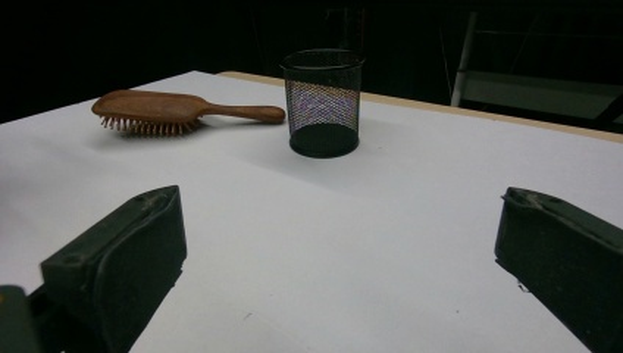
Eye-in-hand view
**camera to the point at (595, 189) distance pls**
approx. 286 mm

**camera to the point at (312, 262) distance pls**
approx. 227 mm

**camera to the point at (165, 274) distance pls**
approx. 79 mm

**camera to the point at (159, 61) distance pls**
approx. 1238 mm

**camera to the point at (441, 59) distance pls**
approx. 1700 mm

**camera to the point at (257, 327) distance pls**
approx. 187 mm

